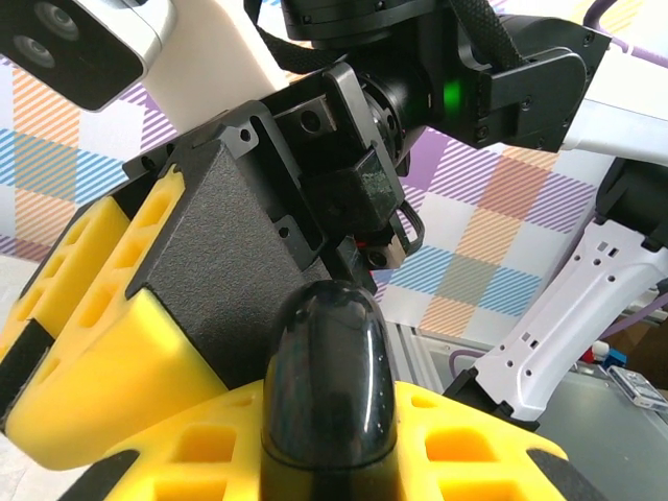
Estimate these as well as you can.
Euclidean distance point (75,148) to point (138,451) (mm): 670
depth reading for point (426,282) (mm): 724
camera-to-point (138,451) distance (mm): 63
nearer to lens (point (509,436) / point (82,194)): point (509,436)
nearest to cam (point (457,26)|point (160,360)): point (160,360)
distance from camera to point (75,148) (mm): 606
